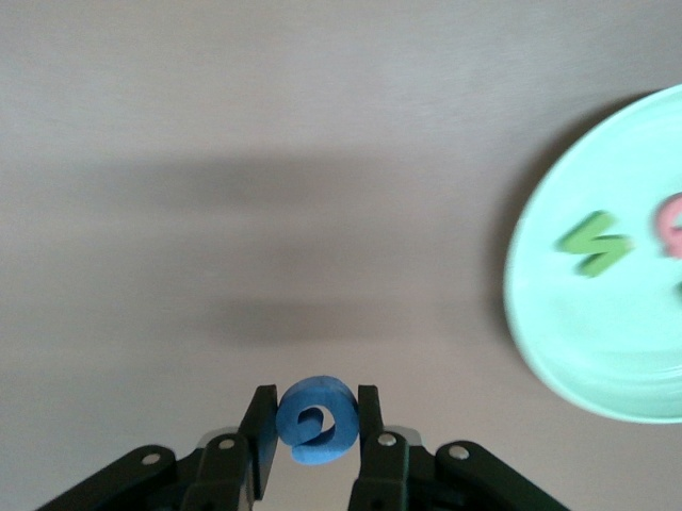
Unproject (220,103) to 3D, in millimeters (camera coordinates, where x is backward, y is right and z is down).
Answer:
(-235, -71, -88)

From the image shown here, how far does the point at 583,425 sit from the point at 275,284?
233 millimetres

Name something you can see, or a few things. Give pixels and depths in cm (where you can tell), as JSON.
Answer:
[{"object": "small blue curled toy letter", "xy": [317, 419], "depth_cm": 15.0}, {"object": "green zigzag letter", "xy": [593, 244], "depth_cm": 23.7}, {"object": "pink letter", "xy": [671, 229]}]

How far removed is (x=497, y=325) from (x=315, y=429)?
16.0cm

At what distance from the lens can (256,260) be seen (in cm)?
26.1

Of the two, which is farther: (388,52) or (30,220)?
(30,220)

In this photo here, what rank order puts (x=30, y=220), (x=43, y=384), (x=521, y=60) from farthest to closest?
1. (x=43, y=384)
2. (x=30, y=220)
3. (x=521, y=60)

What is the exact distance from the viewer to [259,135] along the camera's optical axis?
239mm

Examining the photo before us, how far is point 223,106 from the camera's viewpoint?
23.5 cm

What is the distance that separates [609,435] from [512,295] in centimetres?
14.7

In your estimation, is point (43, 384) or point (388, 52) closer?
point (388, 52)

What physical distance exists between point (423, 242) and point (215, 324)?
14.7 cm

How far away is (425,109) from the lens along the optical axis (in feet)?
0.75

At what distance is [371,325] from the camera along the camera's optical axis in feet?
0.89

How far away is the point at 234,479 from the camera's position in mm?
95

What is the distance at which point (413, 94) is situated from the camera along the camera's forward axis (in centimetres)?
22.8

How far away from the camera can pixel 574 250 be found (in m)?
0.24

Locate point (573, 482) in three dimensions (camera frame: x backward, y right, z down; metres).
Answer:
(-0.298, 0.168, 0.165)
